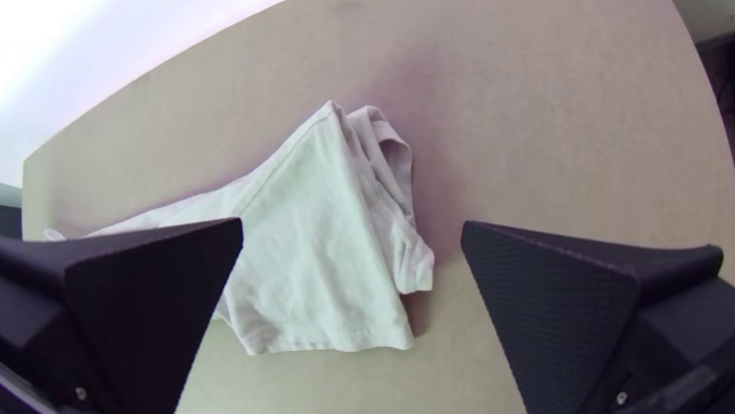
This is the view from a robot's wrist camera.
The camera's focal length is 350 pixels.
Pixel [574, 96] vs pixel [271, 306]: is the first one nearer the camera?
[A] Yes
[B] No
A
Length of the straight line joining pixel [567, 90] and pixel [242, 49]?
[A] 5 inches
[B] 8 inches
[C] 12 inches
C
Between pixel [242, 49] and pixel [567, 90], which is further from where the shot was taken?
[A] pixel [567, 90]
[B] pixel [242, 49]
B
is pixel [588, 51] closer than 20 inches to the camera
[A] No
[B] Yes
B
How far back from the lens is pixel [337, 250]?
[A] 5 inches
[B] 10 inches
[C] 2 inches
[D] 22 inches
B
